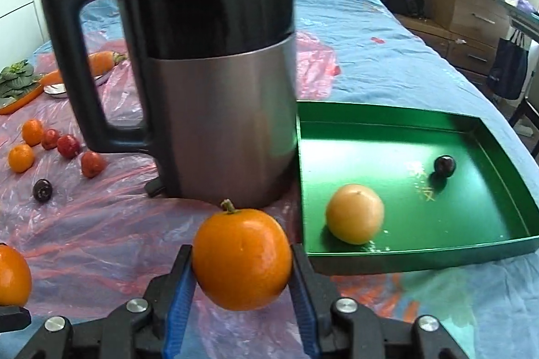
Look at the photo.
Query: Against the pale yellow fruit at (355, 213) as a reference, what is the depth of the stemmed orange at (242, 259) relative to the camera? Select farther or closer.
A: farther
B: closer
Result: B
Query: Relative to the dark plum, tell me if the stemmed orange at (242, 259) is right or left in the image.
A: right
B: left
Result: B
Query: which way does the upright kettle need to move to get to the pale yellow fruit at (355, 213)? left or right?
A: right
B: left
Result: A
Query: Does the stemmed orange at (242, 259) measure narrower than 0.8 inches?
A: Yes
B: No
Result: B
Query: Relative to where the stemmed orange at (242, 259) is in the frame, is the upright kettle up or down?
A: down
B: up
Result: B
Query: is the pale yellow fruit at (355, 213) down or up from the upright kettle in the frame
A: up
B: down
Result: B
